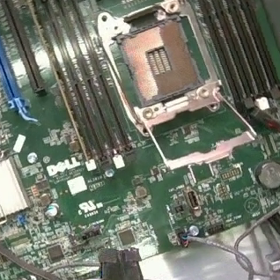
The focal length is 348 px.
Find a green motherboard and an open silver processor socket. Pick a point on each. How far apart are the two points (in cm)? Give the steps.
Green motherboard: at (86, 140), depth ≈ 27.1 cm
Open silver processor socket: at (161, 62), depth ≈ 27.2 cm
Offset in the image plane ≈ 8.5 cm
Depth offset = 27.2 − 27.1 = 0.1 cm
Total distance = √(offset in the image plane² + depth offset²) = √(8.5² + 0.1²) = 8.5 cm
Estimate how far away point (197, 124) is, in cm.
27.4
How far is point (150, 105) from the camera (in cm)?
27.1
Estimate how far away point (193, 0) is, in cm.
27.0
